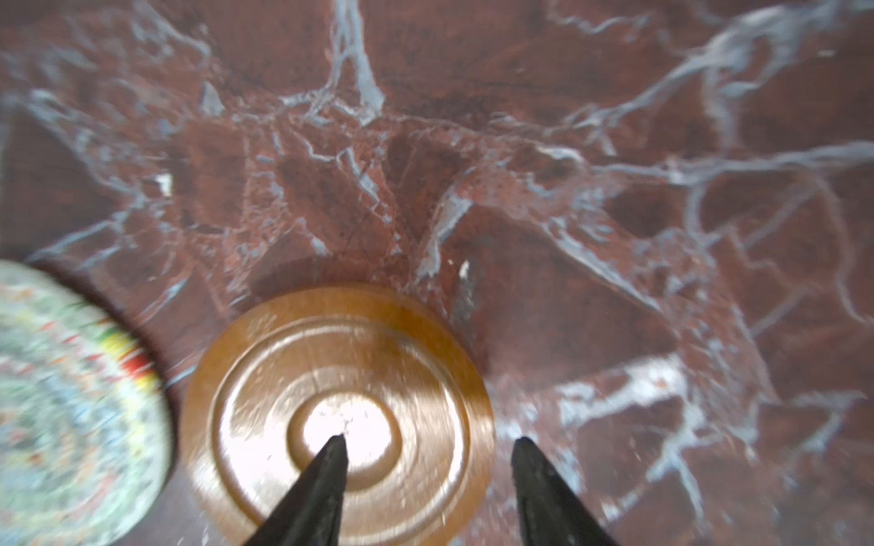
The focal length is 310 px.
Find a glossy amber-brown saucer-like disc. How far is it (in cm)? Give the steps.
Pixel: (338, 359)
Edge pixels: (182, 416), (492, 416)
Size in the image = 492 − 182 = 310 px
Real size ≈ 10.5 cm
Distance = focal length × real size ÷ size in the image = 310 × 10.5 ÷ 310 = 10.5 cm
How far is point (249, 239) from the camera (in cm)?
10.4
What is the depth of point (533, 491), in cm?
7.7
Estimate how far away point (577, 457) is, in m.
0.13
